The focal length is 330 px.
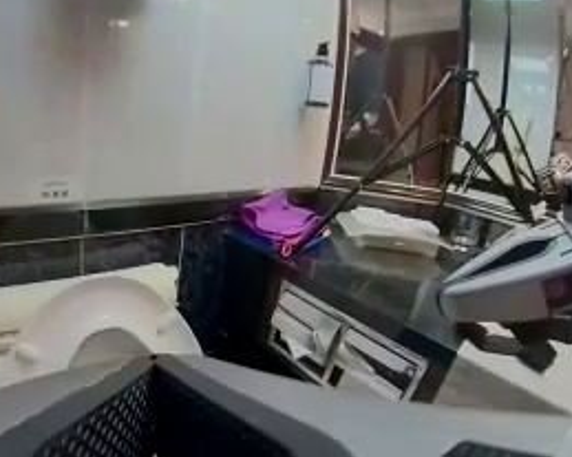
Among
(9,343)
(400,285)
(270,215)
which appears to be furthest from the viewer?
(270,215)

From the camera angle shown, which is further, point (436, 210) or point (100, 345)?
point (436, 210)

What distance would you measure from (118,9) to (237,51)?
11.16 inches

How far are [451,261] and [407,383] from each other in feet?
1.346

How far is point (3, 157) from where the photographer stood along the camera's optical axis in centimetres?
38.4

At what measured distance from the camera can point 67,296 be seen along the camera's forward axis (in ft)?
1.219

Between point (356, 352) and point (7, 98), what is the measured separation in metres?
0.737

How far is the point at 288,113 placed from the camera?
33.35 inches

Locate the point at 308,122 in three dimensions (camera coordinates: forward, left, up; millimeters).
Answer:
(918, -69, 285)

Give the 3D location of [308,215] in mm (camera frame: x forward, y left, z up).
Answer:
(844, -54, 32)

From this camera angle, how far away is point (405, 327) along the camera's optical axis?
0.562 metres

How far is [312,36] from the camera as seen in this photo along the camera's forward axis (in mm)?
835

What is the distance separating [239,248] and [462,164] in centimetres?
72.5

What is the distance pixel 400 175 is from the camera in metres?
1.080

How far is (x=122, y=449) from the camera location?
80mm

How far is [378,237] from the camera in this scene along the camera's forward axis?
87.7cm

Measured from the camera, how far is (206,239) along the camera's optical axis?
0.776 m

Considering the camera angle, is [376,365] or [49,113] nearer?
[49,113]

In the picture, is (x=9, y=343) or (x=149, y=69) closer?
(x=9, y=343)

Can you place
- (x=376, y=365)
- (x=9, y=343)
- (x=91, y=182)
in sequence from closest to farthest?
(x=9, y=343), (x=91, y=182), (x=376, y=365)

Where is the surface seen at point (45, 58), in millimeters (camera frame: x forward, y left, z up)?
(384, 359, 271)

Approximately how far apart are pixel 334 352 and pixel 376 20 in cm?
104.1

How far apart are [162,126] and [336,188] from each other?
0.601m
